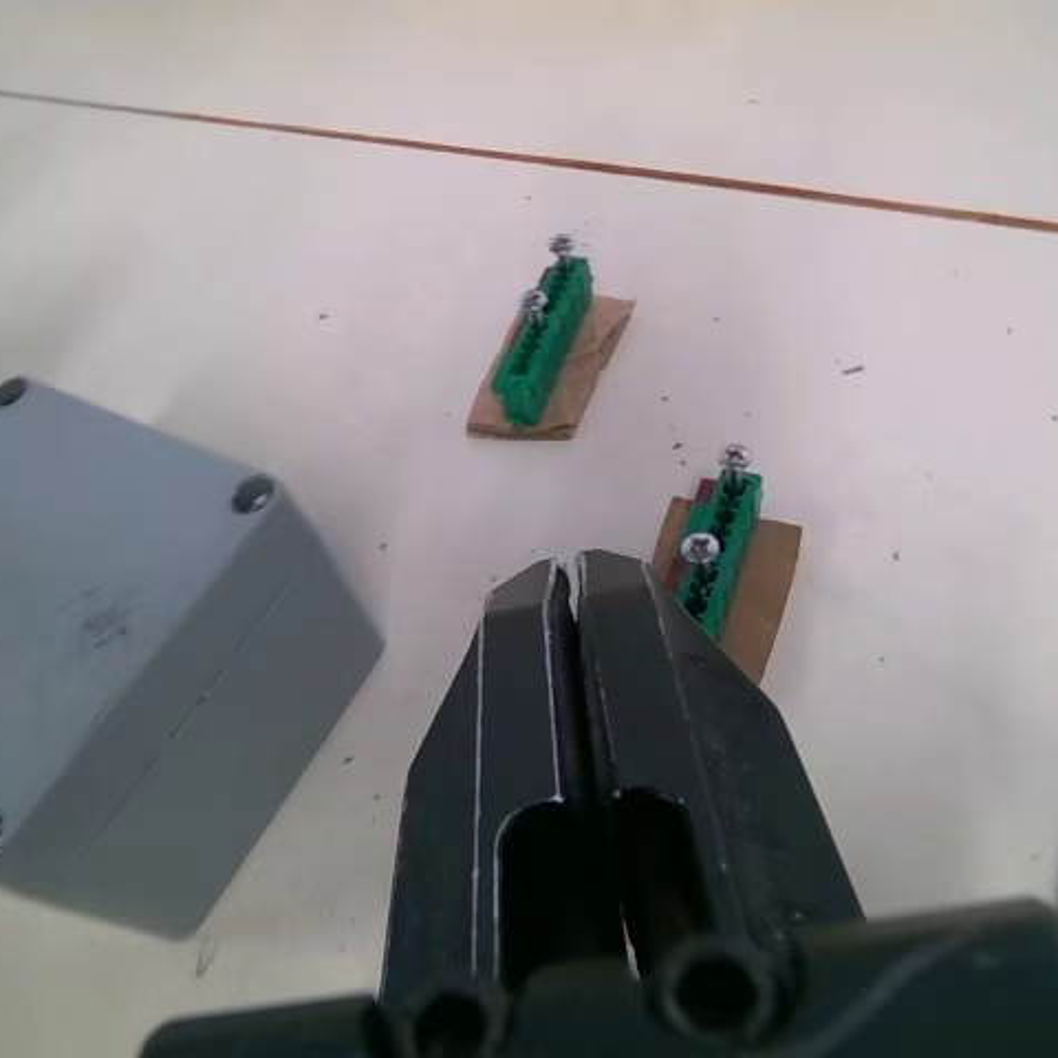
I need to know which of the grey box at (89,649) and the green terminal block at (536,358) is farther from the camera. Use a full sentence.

As for the grey box at (89,649) and the green terminal block at (536,358), the farther away is the green terminal block.

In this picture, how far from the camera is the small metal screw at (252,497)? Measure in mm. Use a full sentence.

Looking through the camera, the small metal screw at (252,497) is about 137mm away.

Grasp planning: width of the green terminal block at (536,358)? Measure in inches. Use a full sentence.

The breadth of the green terminal block at (536,358) is about 0.5in.

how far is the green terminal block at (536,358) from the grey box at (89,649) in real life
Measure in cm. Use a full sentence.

Measured point to point, the grey box at (89,649) and the green terminal block at (536,358) are 11.4cm apart.

